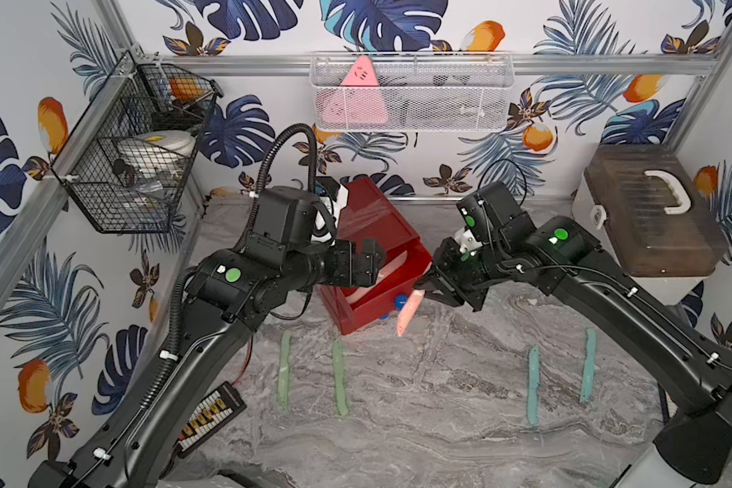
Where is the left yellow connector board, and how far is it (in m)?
(236, 404), 0.876 m
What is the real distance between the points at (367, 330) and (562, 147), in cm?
66.0
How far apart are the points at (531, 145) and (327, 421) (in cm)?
79.9
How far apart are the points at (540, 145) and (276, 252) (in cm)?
85.5
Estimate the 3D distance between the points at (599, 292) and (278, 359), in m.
0.67
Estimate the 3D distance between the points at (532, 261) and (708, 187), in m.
0.73
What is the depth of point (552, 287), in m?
0.52
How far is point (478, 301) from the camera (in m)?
0.67
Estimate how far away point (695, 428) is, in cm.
44.0
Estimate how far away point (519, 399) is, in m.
0.90
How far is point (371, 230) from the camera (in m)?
0.89
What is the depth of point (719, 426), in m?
0.41
